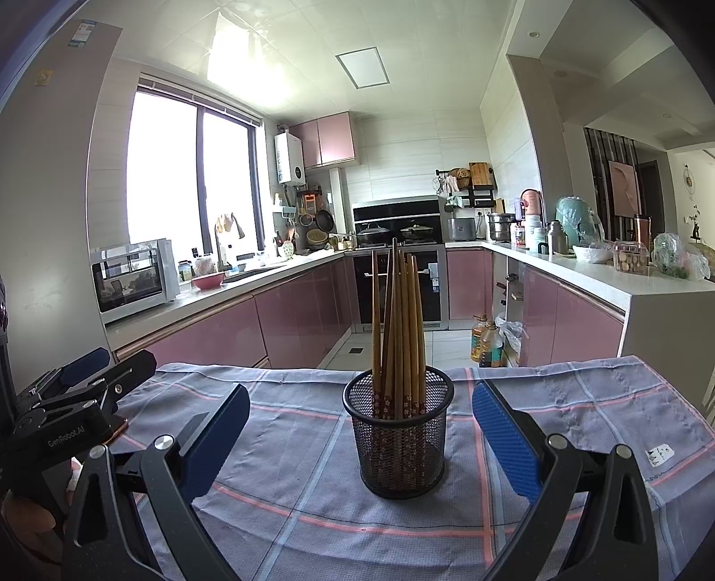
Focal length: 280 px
Query: Distance of the checked cloth at (291, 451) from the lens? I need it in metres. A rough figure will do. Return JSON.
Result: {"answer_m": 0.3}
Query: Depth comparison between the spot at pixel (254, 210) and the spot at pixel (282, 523): which is farther? Return JSON.
Result: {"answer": "spot at pixel (254, 210)"}
Query: Nearer to camera: the spot at pixel (355, 190), or the spot at pixel (202, 396)? Return JSON.
Result: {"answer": "spot at pixel (202, 396)"}
Query: The spot at pixel (355, 190) to the checked cloth at (291, 451), how far? I need it in metres. A rough figure will do. Return JSON.
Result: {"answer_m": 3.0}
Query: Is the camera more than 0.53 meters away from the spot at pixel (567, 202)? Return JSON.
Result: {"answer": true}
Query: depth of the spot at pixel (339, 157)
I need it in metres. A rough figure will do. Return JSON.
Result: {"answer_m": 2.5}
